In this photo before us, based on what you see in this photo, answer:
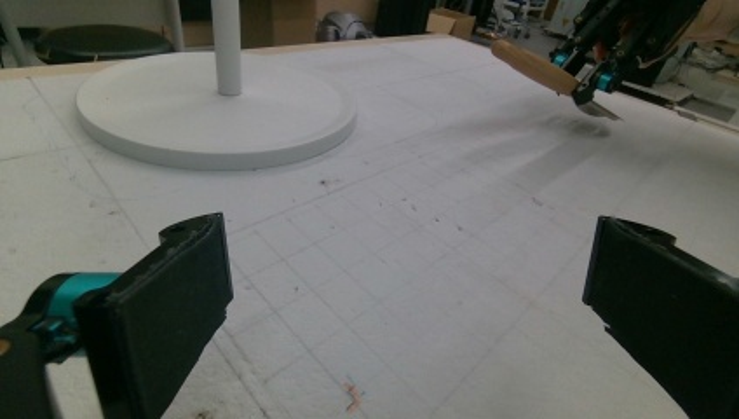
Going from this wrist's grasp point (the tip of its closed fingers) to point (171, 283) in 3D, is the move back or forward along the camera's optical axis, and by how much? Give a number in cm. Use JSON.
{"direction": "back", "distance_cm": 4.4}

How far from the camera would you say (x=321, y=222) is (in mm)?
212

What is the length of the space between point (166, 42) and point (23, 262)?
115.2 centimetres

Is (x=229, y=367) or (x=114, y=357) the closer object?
(x=114, y=357)

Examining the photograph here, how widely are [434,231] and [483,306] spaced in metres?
0.06

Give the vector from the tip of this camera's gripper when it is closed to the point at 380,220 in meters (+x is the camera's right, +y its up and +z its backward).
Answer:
(-0.003, -0.001, -0.109)

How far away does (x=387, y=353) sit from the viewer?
15.0 cm

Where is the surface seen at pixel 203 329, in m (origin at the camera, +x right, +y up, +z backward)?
(-0.035, -0.026, -0.080)

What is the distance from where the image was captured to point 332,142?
280mm

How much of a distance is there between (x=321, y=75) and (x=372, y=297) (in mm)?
275

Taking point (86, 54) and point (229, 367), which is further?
point (86, 54)

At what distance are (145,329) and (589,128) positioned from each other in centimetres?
46.5

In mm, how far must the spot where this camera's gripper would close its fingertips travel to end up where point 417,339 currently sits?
67

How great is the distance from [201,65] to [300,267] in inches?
10.45

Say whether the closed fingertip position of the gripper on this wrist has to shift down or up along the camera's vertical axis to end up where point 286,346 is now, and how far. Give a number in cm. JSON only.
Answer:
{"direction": "down", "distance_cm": 4.7}

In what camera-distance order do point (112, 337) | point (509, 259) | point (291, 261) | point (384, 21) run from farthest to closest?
point (384, 21), point (509, 259), point (291, 261), point (112, 337)

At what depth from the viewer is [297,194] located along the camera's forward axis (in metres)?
0.23

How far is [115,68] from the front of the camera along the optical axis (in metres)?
0.32

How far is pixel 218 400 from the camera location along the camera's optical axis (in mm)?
124

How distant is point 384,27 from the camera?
8.910 ft

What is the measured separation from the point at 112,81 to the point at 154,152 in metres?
0.12

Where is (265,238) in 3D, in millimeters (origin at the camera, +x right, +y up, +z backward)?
(-53, -15, -194)

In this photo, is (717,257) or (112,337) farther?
(717,257)

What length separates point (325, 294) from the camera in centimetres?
17.0

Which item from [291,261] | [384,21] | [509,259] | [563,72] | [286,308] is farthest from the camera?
[384,21]

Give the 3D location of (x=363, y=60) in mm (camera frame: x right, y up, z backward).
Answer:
(-6, 196, -500)

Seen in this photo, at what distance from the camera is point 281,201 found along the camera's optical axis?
0.729 ft
